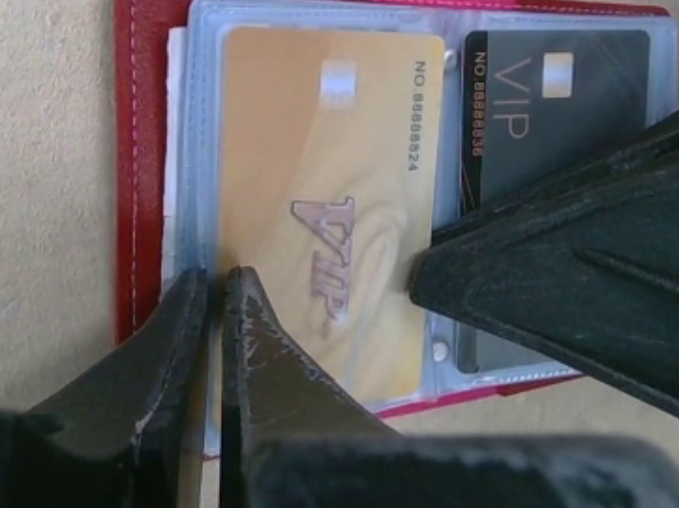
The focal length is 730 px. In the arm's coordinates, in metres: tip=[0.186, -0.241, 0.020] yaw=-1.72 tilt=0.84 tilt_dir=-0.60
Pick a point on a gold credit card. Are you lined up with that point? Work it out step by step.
Gold credit card: at (332, 113)
Spot straight below the gripper: (201, 273)
Gap right in the image ≈ 0.025 m
Gap up in the image ≈ 0.035 m
Image right, in the arm's axes = (cos(yaw), sin(yaw)) = (cos(-1.72), sin(-1.72)) = (-0.149, -0.989)
Image up, in the arm's axes = (-sin(yaw), cos(yaw)) = (0.989, -0.149)
Move = gap right × image right + gap up × image up = 0.025 × (-0.149, -0.989) + 0.035 × (0.989, -0.149) = (0.031, -0.030) m
New position = tip + move = (0.186, -0.241) + (0.031, -0.030) = (0.217, -0.271) m
Distance to move = √(0.031² + (-0.030)²) = 0.043 m
Lined up (within 0.02 m)? 0.043 ≥ 0.02, so no
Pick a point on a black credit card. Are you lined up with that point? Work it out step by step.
Black credit card: at (554, 98)
Spot straight below the gripper: (201, 273)
Gap right in the image ≈ 0.089 m
Gap up in the image ≈ 0.038 m
Image right, in the arm's axes = (cos(yaw), sin(yaw)) = (cos(-1.72), sin(-1.72)) = (-0.149, -0.989)
Image up, in the arm's axes = (-sin(yaw), cos(yaw)) = (0.989, -0.149)
Move = gap right × image right + gap up × image up = 0.089 × (-0.149, -0.989) + 0.038 × (0.989, -0.149) = (0.024, -0.094) m
New position = tip + move = (0.186, -0.241) + (0.024, -0.094) = (0.210, -0.335) m
Distance to move = √(0.024² + (-0.094)²) = 0.097 m
Lined up (within 0.02 m)? 0.097 ≥ 0.02, so no
